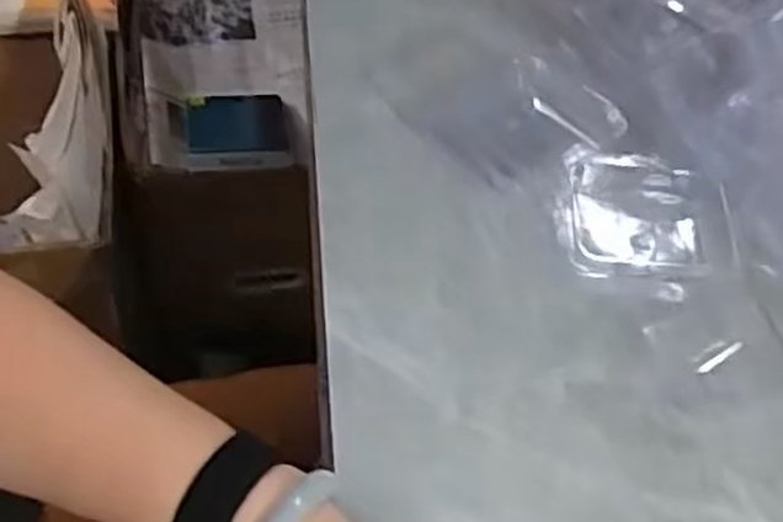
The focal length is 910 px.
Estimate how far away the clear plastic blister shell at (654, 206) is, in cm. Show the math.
Edge pixels: (553, 215), (727, 215)
Physical size ~ 9.5 cm
Size in pixels = 727 - 553 = 174 px
Depth = focal length * physical size / size in pixels = 910 * 9.5 / 174 = 49.7 cm
